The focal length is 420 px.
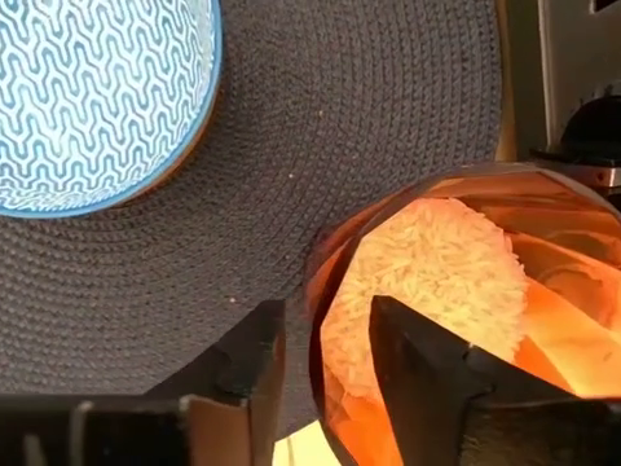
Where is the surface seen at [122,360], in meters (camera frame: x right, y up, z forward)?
(-0.091, -0.061, 0.197)

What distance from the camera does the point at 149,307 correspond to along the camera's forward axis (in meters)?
0.197

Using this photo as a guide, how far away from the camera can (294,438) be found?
21.7cm

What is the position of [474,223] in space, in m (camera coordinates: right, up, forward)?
(0.051, 0.003, 0.134)

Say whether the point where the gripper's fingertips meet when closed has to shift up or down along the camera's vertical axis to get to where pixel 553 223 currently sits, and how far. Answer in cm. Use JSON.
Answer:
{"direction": "up", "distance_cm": 2.2}

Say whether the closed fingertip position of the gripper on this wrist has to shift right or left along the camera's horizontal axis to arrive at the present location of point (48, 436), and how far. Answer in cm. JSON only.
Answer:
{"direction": "left", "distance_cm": 2.8}

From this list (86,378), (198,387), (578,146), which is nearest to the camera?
(198,387)

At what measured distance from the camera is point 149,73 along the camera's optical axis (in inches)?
5.44

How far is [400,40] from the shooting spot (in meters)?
0.209

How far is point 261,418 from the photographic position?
0.067 meters

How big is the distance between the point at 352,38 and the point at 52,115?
0.456ft

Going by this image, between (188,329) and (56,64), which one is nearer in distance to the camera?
(56,64)

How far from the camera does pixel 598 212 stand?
0.109 m

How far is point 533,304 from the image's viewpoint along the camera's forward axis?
0.136 metres

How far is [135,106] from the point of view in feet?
0.454

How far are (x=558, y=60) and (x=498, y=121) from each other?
0.141ft

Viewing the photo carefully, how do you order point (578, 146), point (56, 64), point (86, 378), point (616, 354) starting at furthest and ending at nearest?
1. point (86, 378)
2. point (578, 146)
3. point (56, 64)
4. point (616, 354)

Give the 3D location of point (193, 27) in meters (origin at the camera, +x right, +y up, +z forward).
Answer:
(-0.039, 0.068, 0.138)

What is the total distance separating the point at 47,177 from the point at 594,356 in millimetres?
173

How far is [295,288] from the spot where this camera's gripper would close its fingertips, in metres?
0.100

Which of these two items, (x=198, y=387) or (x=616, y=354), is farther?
(x=616, y=354)

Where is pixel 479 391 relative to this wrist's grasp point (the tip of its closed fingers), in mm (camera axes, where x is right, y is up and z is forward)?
(19, -4, -48)

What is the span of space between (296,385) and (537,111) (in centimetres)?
17.2

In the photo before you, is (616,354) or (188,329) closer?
(616,354)

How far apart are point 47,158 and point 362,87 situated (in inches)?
5.61

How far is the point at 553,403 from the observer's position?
46 mm

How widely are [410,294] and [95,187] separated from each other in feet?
0.358
